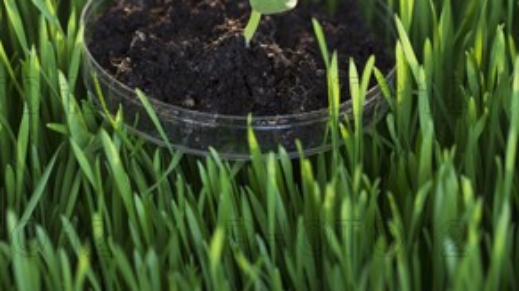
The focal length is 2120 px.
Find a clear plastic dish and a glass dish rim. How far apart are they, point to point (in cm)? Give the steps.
Clear plastic dish: at (213, 124), depth ~ 60.0 cm
Glass dish rim: at (218, 116), depth ~ 59.8 cm
Difference across the image ~ 0.2 cm
Depth difference = 60.0 - 59.8 = 0.2 cm
Straight-line distance = sqrt(difference across the image**2 + depth difference**2) = sqrt(0.2**2 + 0.2**2) = 0.3 cm
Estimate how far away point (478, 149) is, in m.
0.608
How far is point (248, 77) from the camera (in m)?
0.618
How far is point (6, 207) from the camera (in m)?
0.604
